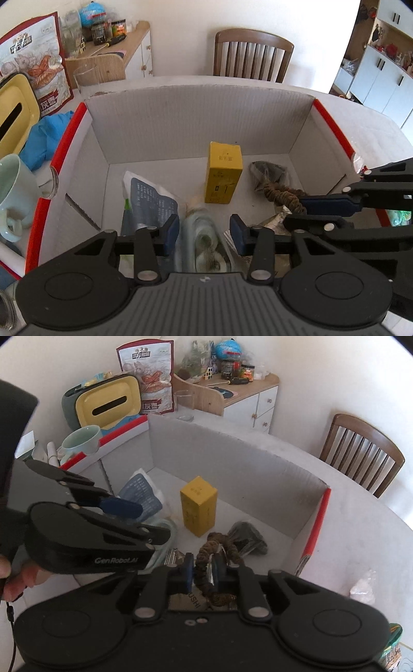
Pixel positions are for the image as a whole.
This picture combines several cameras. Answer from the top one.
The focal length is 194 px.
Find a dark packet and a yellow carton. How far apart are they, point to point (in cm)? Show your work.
Dark packet: at (268, 170), depth ~ 21.9 cm
Yellow carton: at (223, 176), depth ~ 18.1 cm
Offset across the image ~ 5.8 cm
Depth offset = 21.9 - 18.1 = 3.8 cm
Total distance = sqrt(offset across the image**2 + depth offset**2) = sqrt(5.8**2 + 3.8**2) = 6.9 cm
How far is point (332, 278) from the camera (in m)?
0.049
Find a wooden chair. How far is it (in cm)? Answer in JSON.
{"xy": [253, 56], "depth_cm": 91.8}
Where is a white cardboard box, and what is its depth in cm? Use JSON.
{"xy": [196, 124], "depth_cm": 22.2}
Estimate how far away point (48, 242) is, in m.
0.094
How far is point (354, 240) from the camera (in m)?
0.074
